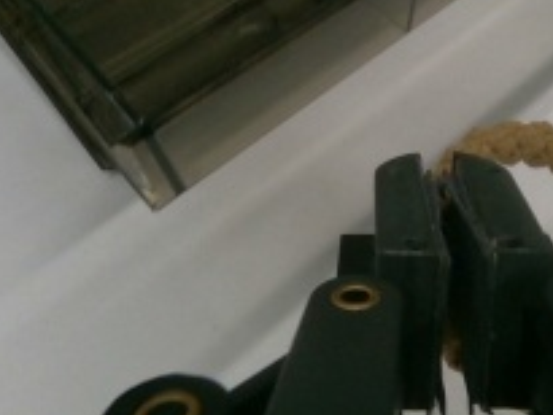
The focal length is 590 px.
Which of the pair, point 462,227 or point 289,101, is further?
point 289,101

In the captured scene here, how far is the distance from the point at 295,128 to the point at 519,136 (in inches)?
5.21

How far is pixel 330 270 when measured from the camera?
0.199m

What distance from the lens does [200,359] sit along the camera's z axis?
19.2cm

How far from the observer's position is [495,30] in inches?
9.28

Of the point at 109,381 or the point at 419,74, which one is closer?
the point at 109,381

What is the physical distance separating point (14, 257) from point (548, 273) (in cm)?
18.7

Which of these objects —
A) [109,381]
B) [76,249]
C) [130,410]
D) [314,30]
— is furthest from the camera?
[76,249]

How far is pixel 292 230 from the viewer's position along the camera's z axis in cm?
20.7

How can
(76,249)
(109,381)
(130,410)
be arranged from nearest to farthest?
(130,410)
(109,381)
(76,249)

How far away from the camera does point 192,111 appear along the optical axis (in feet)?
0.380

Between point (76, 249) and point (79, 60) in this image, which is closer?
point (79, 60)

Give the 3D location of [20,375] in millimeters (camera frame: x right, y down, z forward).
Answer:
(-77, 51, 197)

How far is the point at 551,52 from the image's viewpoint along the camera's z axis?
0.746 feet

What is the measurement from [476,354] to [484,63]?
179mm

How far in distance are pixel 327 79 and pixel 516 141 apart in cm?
5.5

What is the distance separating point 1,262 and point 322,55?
14.1 cm

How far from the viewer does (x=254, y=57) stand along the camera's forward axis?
11.6 cm

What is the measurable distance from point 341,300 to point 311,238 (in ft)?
0.437

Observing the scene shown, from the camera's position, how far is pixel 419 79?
0.229 m

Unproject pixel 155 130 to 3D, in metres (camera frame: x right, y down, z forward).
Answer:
(-0.022, -0.014, 0.113)

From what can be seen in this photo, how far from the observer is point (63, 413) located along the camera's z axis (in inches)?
7.52

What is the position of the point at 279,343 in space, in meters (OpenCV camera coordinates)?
(0.002, 0.043, 0.191)
